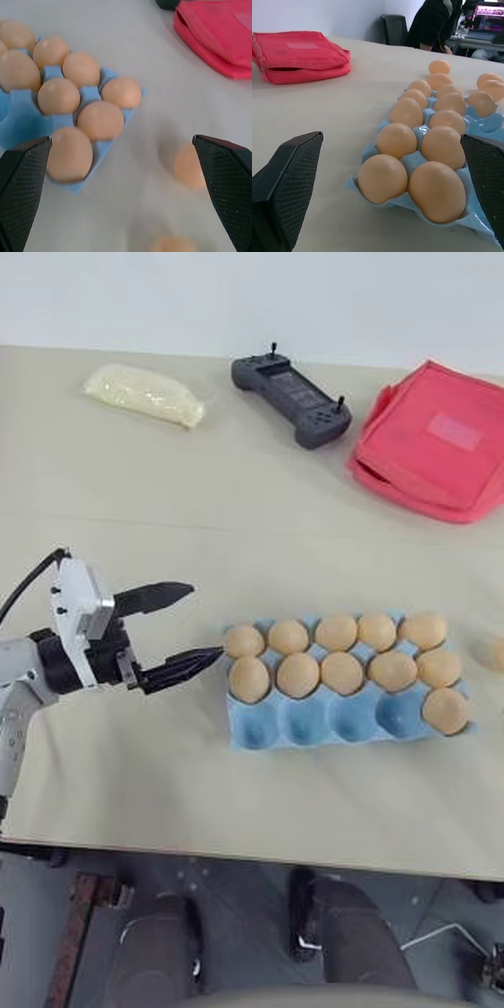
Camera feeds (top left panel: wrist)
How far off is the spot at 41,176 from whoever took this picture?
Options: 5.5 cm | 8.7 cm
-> 8.7 cm
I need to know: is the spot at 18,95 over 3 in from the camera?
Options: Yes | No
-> Yes
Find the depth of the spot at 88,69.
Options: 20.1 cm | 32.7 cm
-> 20.1 cm
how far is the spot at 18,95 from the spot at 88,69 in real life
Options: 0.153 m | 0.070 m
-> 0.070 m
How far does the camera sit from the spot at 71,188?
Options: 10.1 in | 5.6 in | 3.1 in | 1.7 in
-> 5.6 in
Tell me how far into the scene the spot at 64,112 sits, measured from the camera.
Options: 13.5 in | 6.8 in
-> 6.8 in
